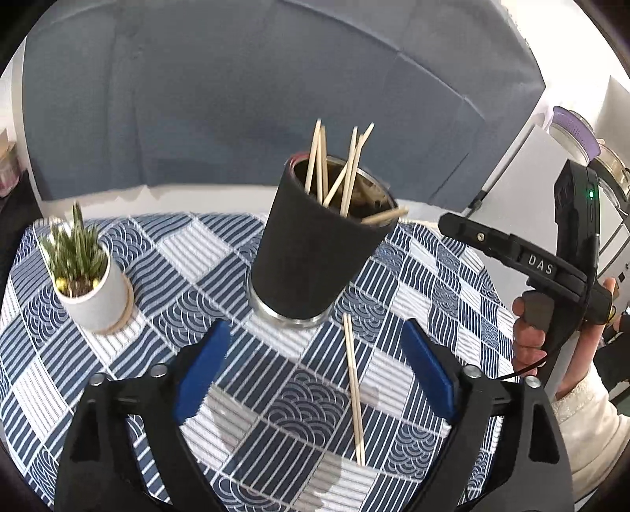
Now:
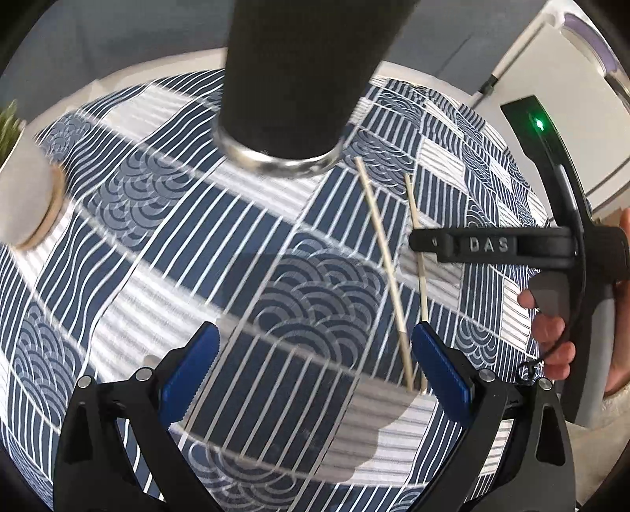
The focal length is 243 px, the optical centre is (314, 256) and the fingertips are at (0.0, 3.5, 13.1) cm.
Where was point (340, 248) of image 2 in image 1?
[322, 379]
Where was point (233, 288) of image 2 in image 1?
[257, 397]
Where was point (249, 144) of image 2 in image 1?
[271, 306]
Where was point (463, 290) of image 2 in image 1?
[407, 404]
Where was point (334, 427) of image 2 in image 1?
[307, 478]
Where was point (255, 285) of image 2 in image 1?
[270, 396]
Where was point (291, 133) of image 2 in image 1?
[300, 297]
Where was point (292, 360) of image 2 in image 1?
[287, 439]
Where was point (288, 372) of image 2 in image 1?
[284, 445]
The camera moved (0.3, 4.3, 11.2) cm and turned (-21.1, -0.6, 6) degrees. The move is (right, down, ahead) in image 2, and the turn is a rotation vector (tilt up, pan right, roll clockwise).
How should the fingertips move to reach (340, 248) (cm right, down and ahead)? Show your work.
Match in image 1: (322, 379)
Lens distortion: too large to triangulate
Depth by eye ≈ 16.4 cm
Right of the camera = (x - centre x) × depth / focal length = (340 - 314) × 16.4 / 243 = 1.8 cm
Down from the camera = (y - centre y) × depth / focal length = (248 - 256) × 16.4 / 243 = -0.5 cm
Offset = (right, down, depth) - fingertips = (1.8, -0.5, 16.4) - (0.0, 3.5, 13.1) = (1.8, -4.0, 3.3) cm
Between the fingers? no
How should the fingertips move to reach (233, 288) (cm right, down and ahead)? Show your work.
Match in image 1: (257, 397)
Lens distortion: too large to triangulate
Depth by eye ≈ 13.3 cm
Right of the camera ≈ -4.6 cm
Down from the camera ≈ 1.8 cm
Offset = (right, down, depth) - fingertips = (-4.6, 1.8, 13.3) - (0.0, 3.5, 13.1) = (-4.6, -1.7, 0.2) cm
Between the fingers? maybe
